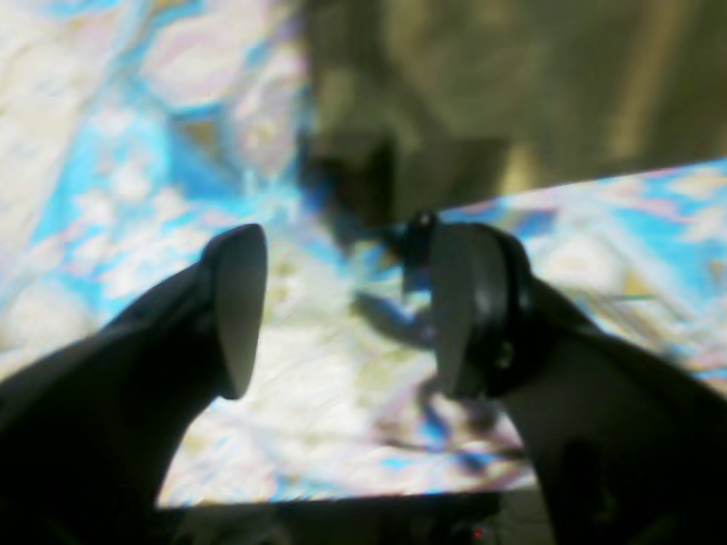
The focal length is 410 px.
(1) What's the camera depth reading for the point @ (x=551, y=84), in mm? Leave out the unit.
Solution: 149
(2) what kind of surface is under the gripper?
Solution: it's a patterned surface that looks like floral fabric, in light blue, cream and pale pink.
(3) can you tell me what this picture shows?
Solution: a blurry close-up of two dark gripper fingers over a blue and cream floral-looking surface, with a brownish-olive piece of something at the top right.
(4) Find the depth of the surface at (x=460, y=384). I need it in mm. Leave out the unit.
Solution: 91
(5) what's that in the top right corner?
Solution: it's a flat brownish-olive thing with darker and lighter patches, maybe a piece of fabric.
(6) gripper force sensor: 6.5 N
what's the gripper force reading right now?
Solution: 6.5 N
